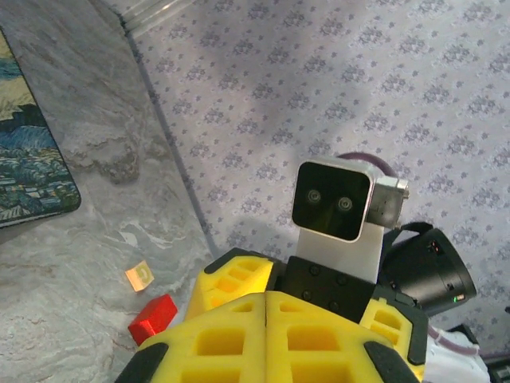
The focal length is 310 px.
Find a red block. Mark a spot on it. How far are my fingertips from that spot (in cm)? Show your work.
Where the fingertips would meet: at (263, 309), depth ~ 9.3 cm
Red block: at (156, 315), depth ~ 37.7 cm
Ahead = object depth - fingertip depth = 37.7 - 9.3 = 28.4 cm
Right of the fingertips ~ -12.6 cm
Down from the fingertips ~ 11.5 cm
Straight-line distance = sqrt(ahead**2 + right**2 + down**2) = sqrt(28.4**2 + (-12.6)**2 + 11.5**2) = 33.1 cm
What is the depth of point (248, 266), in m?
0.17
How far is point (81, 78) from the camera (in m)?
0.48
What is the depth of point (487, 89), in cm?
60.9
